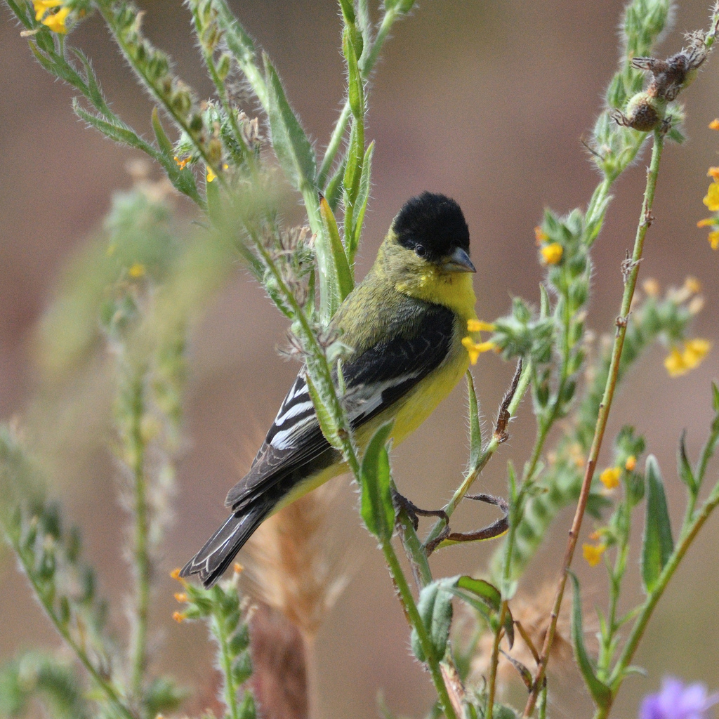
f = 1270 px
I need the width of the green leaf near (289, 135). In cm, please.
0.8 cm.
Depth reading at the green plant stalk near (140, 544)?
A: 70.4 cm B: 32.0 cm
B: 32.0 cm
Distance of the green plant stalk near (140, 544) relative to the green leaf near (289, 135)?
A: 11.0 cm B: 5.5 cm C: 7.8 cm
A: 11.0 cm
